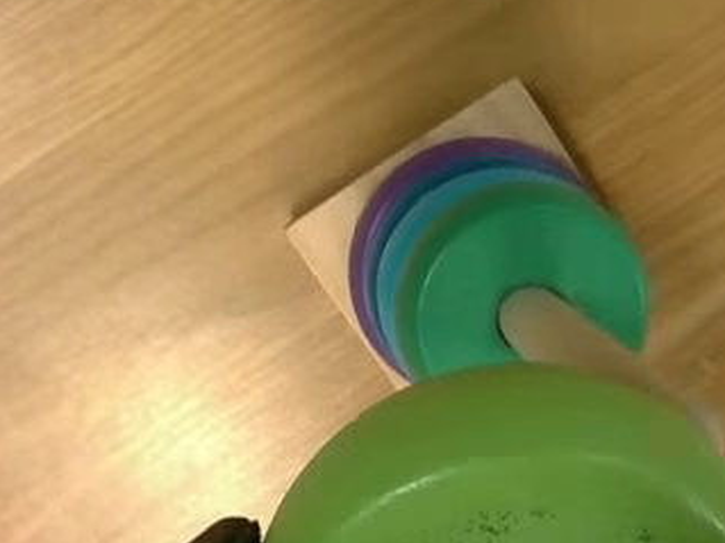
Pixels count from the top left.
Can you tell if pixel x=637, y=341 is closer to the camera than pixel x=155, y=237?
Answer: yes
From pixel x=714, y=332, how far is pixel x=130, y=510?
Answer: 20.3 centimetres
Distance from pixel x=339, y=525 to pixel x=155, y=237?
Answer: 21.9 centimetres
